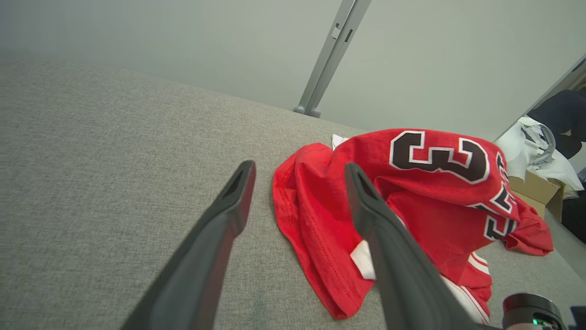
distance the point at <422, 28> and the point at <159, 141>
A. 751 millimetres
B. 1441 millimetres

A

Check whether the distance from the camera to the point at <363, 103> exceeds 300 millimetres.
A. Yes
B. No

A

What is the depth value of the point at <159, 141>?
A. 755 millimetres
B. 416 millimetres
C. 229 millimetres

C

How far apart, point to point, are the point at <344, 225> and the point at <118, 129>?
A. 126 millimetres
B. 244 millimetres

B

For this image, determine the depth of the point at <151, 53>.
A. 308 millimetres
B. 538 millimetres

B

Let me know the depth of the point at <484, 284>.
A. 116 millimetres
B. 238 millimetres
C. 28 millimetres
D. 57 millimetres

B

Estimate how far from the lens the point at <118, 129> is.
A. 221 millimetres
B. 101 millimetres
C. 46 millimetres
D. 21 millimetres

A

